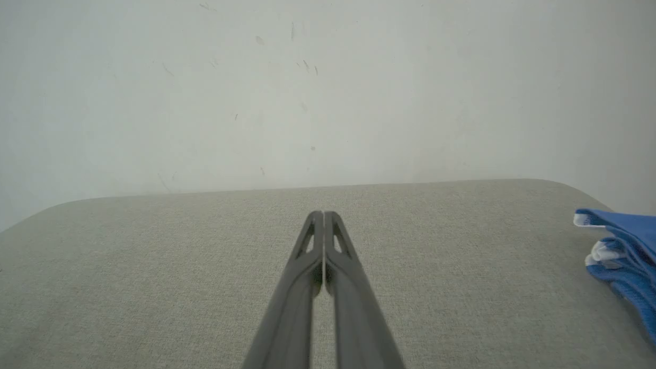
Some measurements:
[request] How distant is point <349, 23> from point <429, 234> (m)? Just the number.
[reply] 0.378
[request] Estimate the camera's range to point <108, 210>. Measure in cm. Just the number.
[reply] 46.5
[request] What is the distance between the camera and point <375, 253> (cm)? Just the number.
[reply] 27.9
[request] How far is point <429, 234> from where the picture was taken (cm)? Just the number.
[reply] 30.6
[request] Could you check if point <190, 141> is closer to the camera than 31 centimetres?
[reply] no
